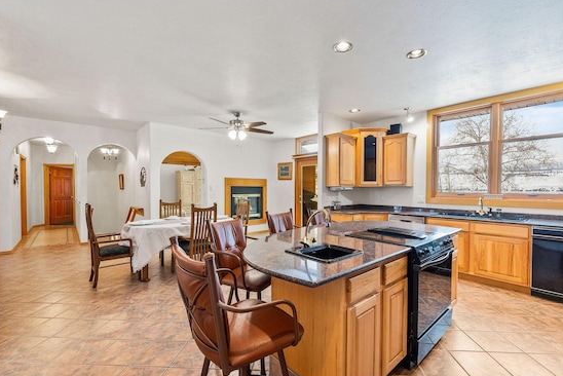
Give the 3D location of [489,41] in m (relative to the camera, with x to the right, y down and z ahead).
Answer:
(1.90, -1.33, 2.38)

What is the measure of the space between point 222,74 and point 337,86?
1475 millimetres

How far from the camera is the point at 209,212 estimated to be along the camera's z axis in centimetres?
379

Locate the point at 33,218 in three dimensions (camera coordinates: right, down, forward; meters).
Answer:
(-7.39, 0.92, 8.34)

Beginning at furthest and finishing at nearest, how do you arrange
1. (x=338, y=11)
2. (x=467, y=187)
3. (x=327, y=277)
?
(x=467, y=187) > (x=338, y=11) > (x=327, y=277)

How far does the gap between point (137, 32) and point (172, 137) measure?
3689mm

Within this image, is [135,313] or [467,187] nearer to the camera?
[135,313]

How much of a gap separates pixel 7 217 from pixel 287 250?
243 inches

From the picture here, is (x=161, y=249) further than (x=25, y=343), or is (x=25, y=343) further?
(x=161, y=249)

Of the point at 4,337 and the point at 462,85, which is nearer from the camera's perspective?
the point at 4,337

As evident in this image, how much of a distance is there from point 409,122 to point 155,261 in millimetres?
5069

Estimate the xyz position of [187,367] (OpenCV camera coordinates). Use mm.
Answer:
(-676, 1302, 1951)

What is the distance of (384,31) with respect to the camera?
7.47ft

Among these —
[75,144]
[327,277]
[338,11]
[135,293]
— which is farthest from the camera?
[75,144]

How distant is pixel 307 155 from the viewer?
258 inches

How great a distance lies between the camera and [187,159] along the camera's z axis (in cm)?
781

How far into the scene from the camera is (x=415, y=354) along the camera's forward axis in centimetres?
184

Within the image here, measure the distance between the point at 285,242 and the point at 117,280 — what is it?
9.79 ft

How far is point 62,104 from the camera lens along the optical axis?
459 centimetres

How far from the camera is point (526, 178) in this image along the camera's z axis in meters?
3.57

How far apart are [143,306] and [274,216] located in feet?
5.70

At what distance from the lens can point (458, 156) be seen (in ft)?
13.8

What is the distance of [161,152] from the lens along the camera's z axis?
578cm
